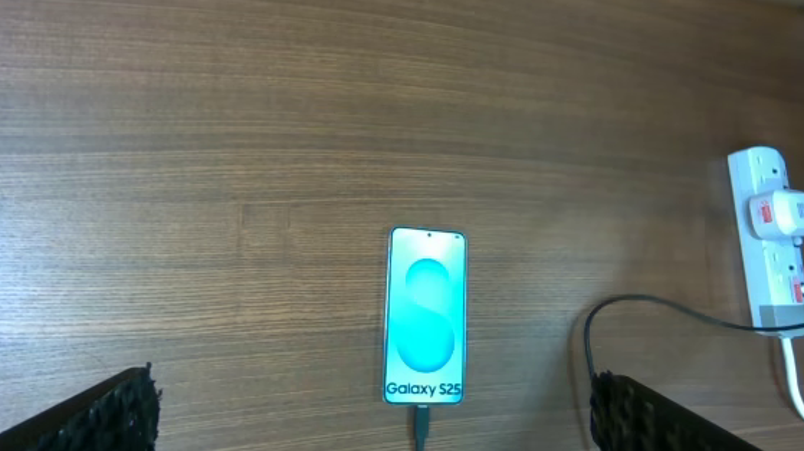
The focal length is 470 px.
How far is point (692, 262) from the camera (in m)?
0.49
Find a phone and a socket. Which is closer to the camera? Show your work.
Phone: at (426, 279), depth ~ 39.9 cm
Socket: at (774, 264), depth ~ 49.0 cm
Comparison: 39.9 < 49.0
Closer to the camera: phone
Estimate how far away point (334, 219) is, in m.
0.40
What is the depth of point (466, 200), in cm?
43.3
